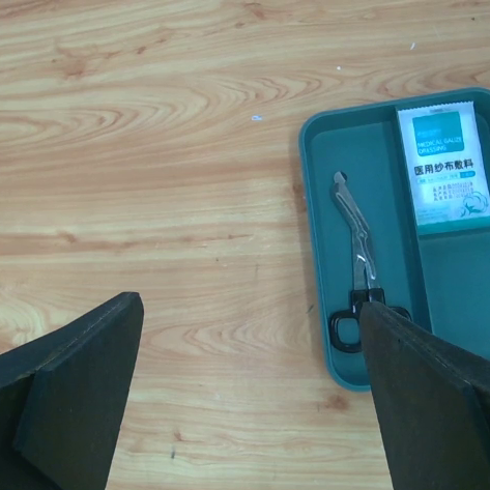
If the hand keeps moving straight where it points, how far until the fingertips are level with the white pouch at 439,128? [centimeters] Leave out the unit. 21.8
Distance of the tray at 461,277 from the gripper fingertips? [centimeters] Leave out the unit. 25.2
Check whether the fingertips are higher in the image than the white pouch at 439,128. no
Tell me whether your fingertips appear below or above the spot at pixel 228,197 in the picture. below
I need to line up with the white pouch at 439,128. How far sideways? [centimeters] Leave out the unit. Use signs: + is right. 14.3
